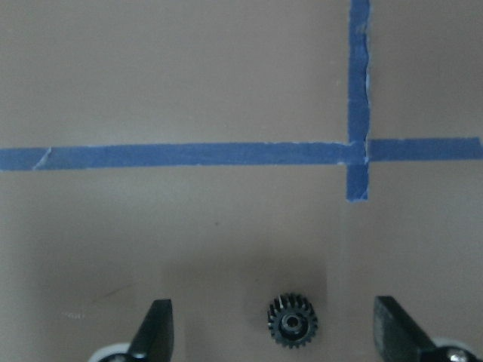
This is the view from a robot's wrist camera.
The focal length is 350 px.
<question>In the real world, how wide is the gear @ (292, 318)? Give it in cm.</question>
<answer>2.2 centimetres wide.</answer>
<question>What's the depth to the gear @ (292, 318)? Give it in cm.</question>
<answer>The camera is 15.8 centimetres from the gear @ (292, 318).</answer>
